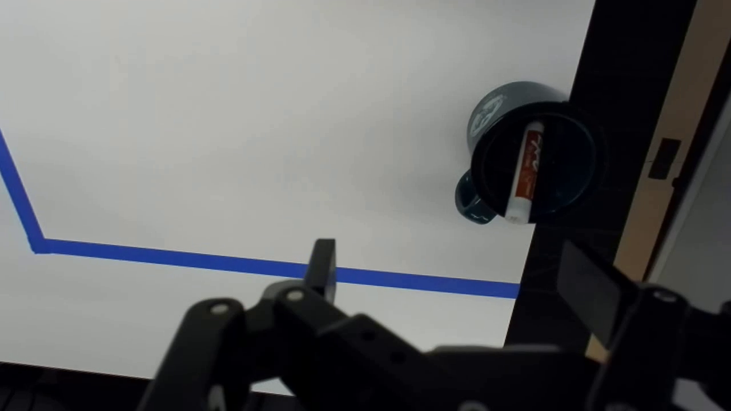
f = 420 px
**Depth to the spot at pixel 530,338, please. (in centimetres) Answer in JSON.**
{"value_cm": 153.7}

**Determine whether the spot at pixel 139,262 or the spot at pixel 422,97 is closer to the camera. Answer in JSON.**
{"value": "spot at pixel 422,97"}

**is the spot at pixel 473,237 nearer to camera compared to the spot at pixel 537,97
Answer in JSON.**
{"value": false}

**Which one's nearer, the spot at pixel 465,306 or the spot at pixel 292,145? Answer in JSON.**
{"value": "spot at pixel 292,145"}

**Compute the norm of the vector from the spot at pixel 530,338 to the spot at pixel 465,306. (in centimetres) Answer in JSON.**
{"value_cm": 117.8}

